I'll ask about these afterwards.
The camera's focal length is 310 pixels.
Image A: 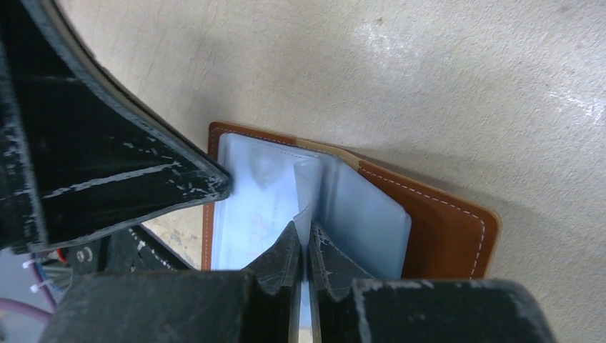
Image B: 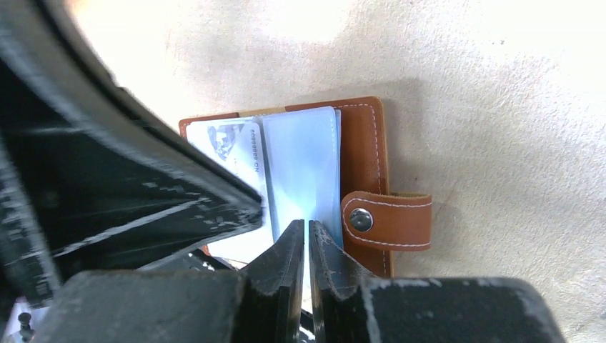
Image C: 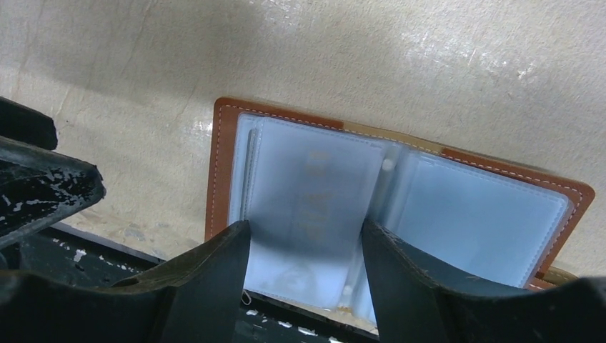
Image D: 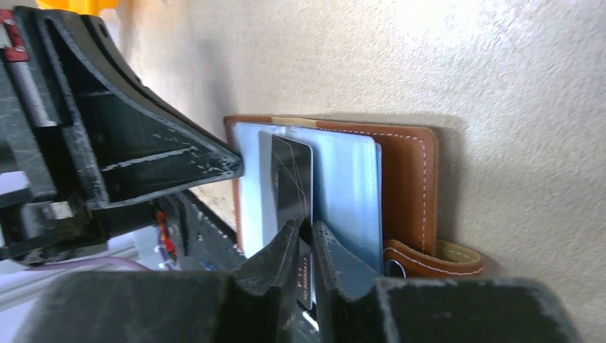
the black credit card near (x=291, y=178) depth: 15 centimetres
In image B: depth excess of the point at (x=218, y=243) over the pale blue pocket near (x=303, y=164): 8 centimetres
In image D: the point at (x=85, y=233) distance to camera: 33 centimetres
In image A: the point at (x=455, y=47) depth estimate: 12 centimetres
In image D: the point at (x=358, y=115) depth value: 13 centimetres
